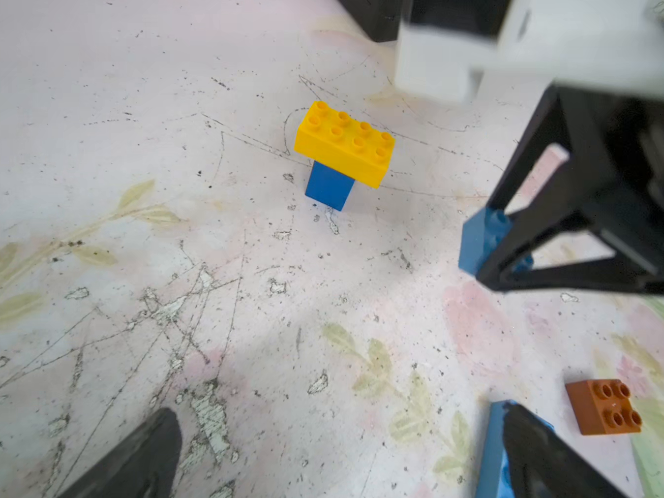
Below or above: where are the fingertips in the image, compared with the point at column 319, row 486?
above
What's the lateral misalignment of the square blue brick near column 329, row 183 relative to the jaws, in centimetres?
left by 0.9
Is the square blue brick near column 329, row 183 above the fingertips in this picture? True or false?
true
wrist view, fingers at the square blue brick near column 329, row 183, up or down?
up
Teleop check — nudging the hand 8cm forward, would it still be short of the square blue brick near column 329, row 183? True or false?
true
